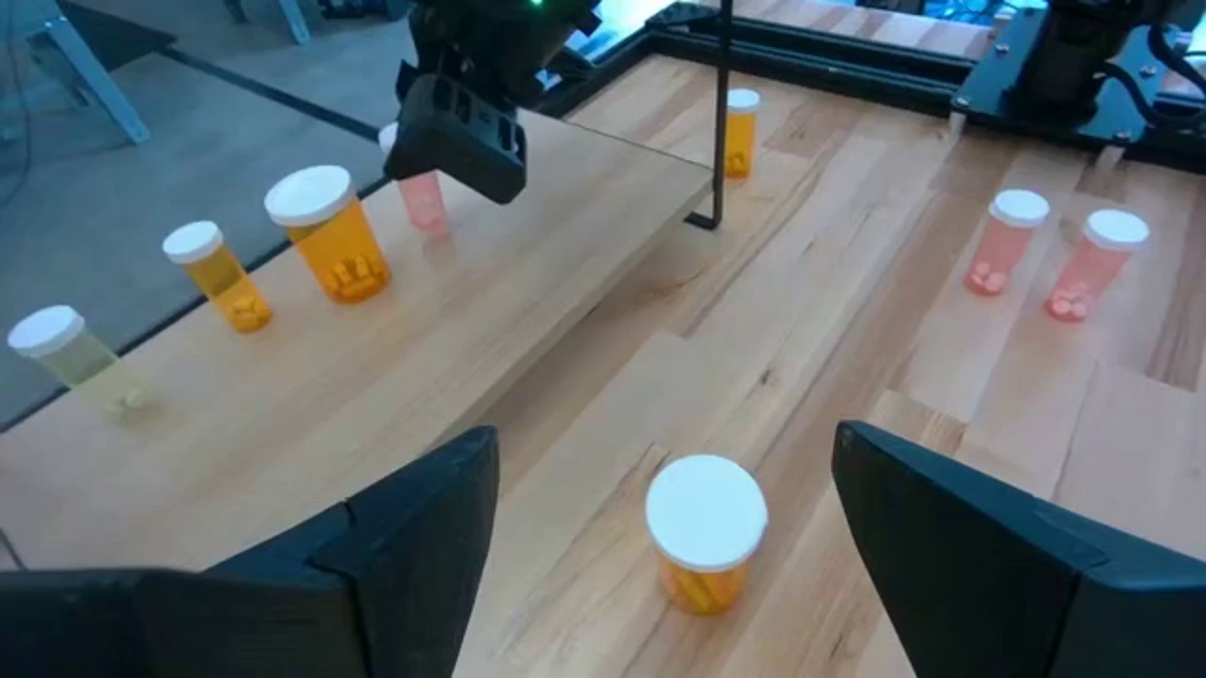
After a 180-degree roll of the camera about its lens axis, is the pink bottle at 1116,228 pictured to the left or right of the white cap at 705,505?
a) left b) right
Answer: a) left
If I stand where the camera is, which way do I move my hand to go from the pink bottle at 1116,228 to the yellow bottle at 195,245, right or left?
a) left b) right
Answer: a) left
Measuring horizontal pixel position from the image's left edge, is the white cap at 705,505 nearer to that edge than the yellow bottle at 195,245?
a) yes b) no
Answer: b) no
